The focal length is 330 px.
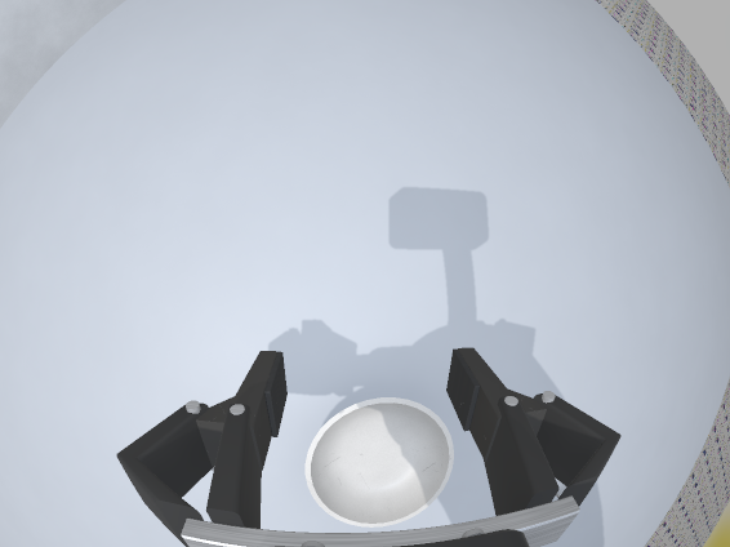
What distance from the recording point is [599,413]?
0.210 m

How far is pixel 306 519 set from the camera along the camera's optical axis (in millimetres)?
169

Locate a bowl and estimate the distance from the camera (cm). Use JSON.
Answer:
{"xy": [379, 462], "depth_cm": 17.7}

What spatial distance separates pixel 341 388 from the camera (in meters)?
0.182

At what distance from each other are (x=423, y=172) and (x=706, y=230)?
0.414 metres

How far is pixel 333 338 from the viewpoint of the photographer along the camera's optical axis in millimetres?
185

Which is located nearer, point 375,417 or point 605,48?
point 375,417

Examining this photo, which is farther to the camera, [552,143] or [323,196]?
[552,143]

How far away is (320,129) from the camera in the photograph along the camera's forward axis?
0.197 meters

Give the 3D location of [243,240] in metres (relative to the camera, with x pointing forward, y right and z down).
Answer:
(0.182, -0.070, -0.019)

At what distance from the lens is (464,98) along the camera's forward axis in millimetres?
217

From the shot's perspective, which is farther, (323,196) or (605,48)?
(605,48)

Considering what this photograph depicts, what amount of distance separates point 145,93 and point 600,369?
1.340ft

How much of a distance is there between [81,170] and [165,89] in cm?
8.4

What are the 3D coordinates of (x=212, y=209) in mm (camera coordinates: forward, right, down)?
(181, -91, -39)

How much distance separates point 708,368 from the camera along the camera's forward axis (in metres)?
0.249

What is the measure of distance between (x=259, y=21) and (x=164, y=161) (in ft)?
0.449

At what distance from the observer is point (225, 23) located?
0.642 ft
